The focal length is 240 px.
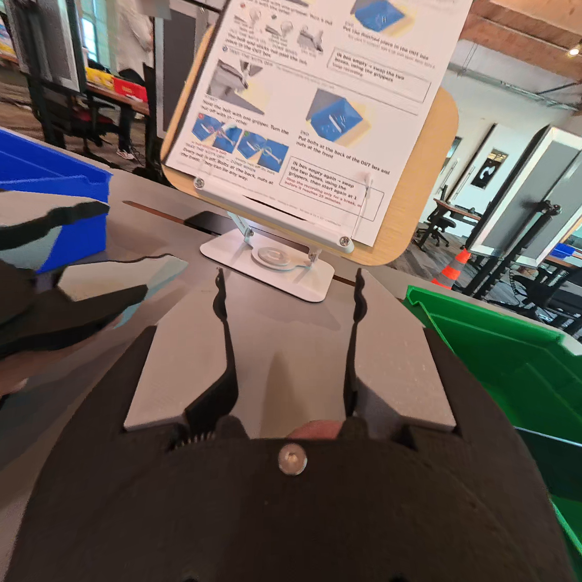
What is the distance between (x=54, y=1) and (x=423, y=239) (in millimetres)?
4593

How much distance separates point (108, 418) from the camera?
0.060 m

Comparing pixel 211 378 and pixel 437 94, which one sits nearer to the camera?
pixel 211 378

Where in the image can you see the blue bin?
[53,176]

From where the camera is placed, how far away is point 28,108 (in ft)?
12.825

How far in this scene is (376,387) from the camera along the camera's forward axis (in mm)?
68

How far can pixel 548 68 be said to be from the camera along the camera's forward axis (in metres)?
4.332

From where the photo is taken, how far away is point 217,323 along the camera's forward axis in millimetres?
90

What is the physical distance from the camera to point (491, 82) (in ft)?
15.921

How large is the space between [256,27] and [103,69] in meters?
4.936

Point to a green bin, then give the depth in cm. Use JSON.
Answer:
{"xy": [510, 371], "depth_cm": 33.1}

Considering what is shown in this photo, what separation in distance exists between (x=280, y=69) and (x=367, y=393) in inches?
15.41

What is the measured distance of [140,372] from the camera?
0.072 meters

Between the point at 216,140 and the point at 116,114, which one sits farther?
the point at 116,114

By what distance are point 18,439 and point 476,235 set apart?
0.894 meters

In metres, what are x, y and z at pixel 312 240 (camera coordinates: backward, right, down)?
(-0.305, 0.026, -0.064)

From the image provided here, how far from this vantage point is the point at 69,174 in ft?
0.982

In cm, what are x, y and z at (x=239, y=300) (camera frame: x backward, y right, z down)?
(-33.2, -7.0, 1.3)

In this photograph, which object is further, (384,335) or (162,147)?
(162,147)
